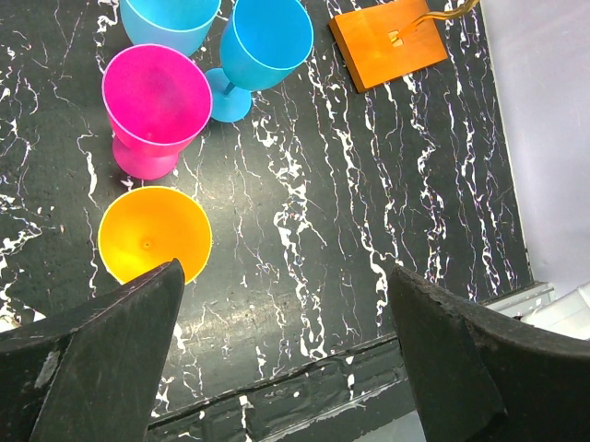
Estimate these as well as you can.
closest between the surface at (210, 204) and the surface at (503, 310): the surface at (210, 204)
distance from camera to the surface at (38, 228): 381mm
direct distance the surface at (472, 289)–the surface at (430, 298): 631mm
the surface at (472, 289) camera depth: 654mm
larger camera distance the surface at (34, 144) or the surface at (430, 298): the surface at (34, 144)
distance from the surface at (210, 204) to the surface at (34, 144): 201mm
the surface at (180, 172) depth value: 450mm
